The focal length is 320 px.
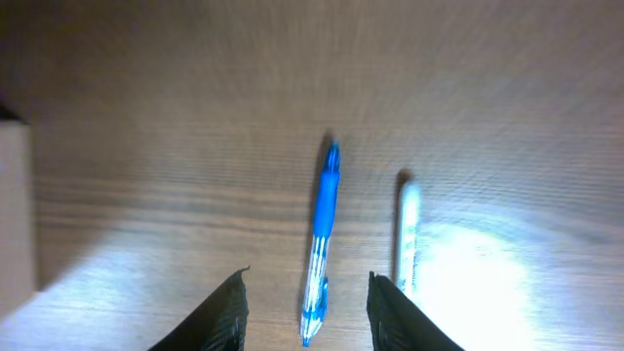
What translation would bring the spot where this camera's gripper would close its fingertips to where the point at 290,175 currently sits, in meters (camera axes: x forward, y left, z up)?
(0.101, 0.012, 0.034)

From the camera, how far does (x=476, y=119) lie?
0.177m

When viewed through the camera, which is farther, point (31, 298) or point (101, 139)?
point (31, 298)

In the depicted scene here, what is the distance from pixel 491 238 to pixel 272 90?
16.2cm

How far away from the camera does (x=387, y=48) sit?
0.171 m

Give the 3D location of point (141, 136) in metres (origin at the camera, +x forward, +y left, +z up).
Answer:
(0.197, 0.105, 0.023)

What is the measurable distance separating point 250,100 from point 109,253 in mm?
151

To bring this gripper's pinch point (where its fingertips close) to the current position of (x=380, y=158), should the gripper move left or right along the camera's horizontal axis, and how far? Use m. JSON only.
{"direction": "right", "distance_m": 0.043}

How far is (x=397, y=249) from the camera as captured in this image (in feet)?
0.667

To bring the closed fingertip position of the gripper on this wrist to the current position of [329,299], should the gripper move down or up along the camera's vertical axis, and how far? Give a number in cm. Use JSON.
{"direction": "down", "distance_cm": 5.2}

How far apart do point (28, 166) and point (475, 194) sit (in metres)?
0.289

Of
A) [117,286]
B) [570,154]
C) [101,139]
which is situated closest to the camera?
[570,154]

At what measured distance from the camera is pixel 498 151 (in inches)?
7.13

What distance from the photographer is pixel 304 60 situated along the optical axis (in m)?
0.177

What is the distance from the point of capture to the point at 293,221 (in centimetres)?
20.4

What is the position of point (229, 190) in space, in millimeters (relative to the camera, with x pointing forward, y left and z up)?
(202, 51, -10)

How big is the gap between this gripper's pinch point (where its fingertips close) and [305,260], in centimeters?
11.9

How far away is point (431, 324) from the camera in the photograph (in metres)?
0.064

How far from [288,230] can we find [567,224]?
171mm

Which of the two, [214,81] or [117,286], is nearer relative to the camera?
[214,81]

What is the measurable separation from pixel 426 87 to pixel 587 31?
83mm

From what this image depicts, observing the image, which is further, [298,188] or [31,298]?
[31,298]

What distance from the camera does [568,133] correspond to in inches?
6.90

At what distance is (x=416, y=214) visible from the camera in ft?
0.625

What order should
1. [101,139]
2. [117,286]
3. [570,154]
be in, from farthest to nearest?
[117,286]
[101,139]
[570,154]

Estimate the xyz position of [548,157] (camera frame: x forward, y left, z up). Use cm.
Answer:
(18.0, -13.7, 1.0)

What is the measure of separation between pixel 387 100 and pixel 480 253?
0.113 metres
